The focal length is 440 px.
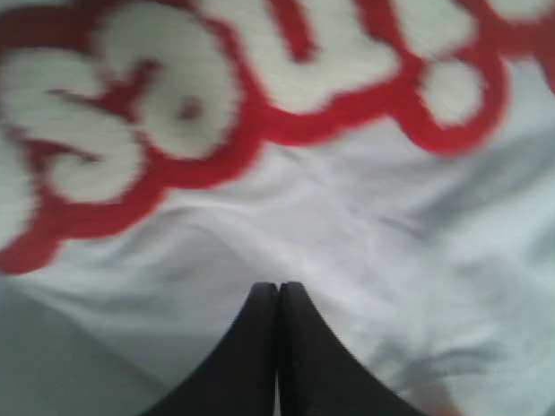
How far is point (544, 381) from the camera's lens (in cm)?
17.7

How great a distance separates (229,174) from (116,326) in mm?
68

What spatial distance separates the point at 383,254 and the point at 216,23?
0.10 m

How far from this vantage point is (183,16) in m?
0.13

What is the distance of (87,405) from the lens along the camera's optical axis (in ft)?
0.56

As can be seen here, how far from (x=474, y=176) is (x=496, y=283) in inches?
1.68

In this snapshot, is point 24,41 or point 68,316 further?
point 68,316

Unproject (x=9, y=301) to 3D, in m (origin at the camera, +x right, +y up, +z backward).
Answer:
(-0.091, -0.032, -0.153)

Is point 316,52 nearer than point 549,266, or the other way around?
point 316,52

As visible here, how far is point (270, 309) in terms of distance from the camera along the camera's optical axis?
3.92 inches

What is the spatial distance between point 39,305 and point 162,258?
0.05 metres

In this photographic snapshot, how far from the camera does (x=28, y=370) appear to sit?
0.534 feet

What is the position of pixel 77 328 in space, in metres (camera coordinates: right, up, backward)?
(-0.070, -0.042, -0.158)

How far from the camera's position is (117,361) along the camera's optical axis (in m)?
0.16

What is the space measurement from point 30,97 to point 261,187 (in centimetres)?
7.3

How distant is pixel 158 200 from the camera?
0.476 ft

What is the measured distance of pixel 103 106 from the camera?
133mm

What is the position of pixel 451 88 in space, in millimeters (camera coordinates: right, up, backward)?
(56, 38, -141)

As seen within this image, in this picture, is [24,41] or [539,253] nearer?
[24,41]

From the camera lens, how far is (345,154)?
0.15m

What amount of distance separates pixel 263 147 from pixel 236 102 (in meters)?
0.02
